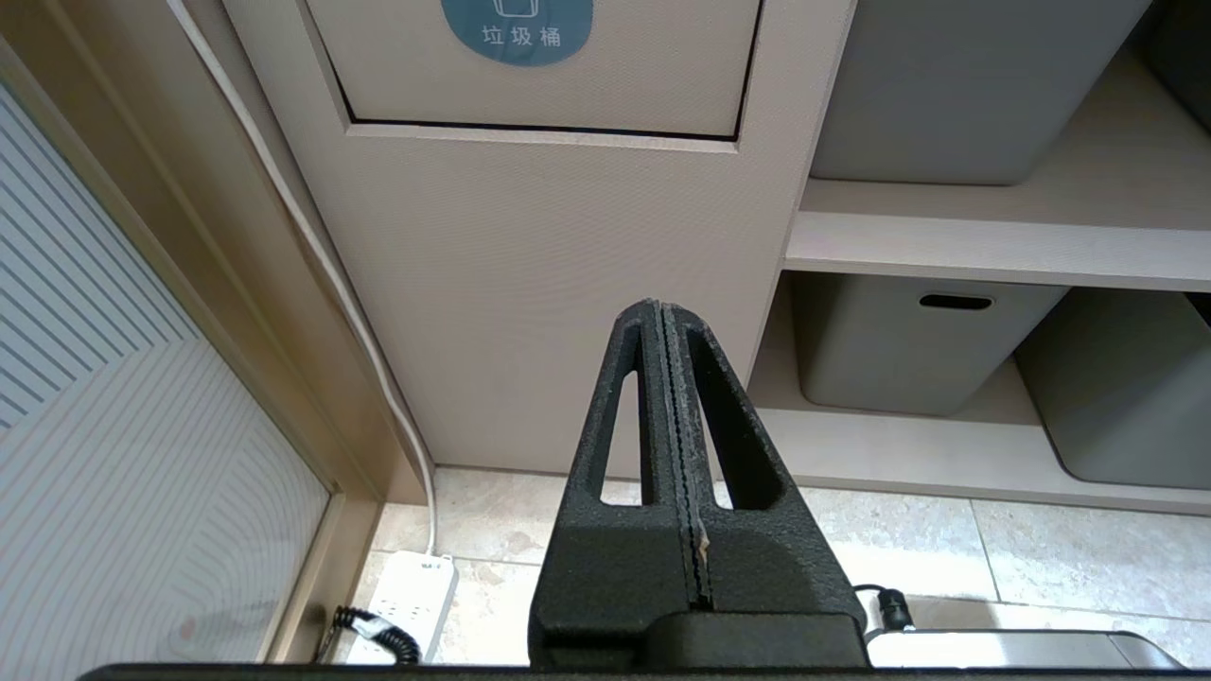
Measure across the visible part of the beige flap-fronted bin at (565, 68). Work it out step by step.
True span ≈ 30.3 cm
Edges: (334, 68), (746, 68)
Span in pixels = 746 - 334 = 412 px
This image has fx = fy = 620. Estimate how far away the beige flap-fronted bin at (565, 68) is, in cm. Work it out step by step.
Depth = focal length * true span / span in pixels = 620 * 30.3 / 412 = 45.6 cm
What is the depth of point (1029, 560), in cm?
84.4
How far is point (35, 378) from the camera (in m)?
0.41
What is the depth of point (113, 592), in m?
0.48
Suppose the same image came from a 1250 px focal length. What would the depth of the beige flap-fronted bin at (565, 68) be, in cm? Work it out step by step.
Depth = focal length * true span / span in pixels = 1250 * 30.3 / 412 = 91.9 cm
